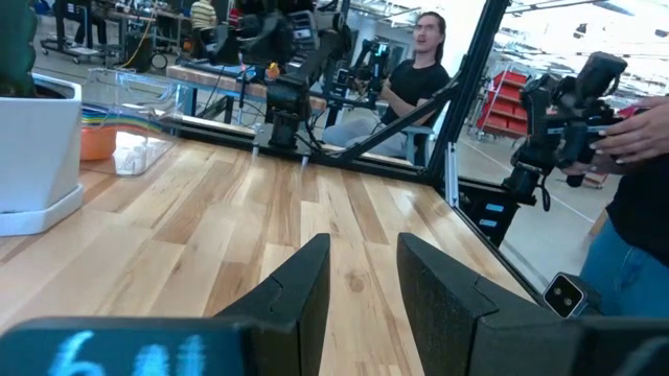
find the forward offset of the white pot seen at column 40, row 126 from the fingertips along the tool axis
Round it.
21 centimetres.
Gripper-to-white pot alignment offset, please. Round it.
28 centimetres to the left / 1 centimetre up.
